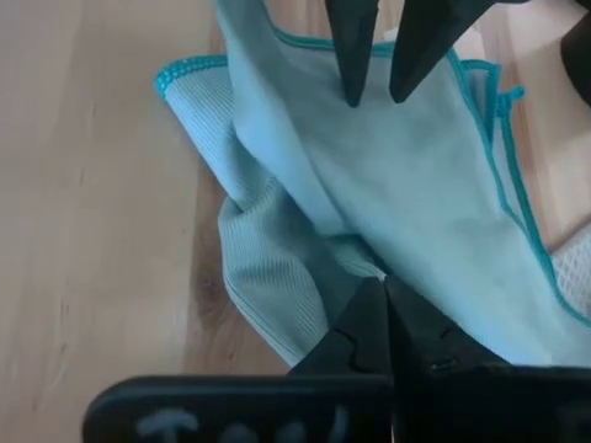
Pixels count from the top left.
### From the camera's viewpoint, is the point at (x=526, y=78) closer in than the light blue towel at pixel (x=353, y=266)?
no

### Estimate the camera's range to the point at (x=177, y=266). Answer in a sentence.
Relative to the camera, the point at (x=177, y=266) sits at a depth of 134 millimetres.

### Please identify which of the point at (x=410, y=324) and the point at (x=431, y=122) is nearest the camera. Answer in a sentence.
From the camera's viewpoint, the closer of the point at (x=410, y=324) and the point at (x=431, y=122) is the point at (x=410, y=324).

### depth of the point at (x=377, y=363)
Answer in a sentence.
The camera is separated from the point at (x=377, y=363) by 61 millimetres.

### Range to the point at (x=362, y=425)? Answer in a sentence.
The point at (x=362, y=425) sits 36 millimetres from the camera.

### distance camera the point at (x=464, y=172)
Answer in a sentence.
The picture puts the point at (x=464, y=172) at a depth of 192 millimetres.

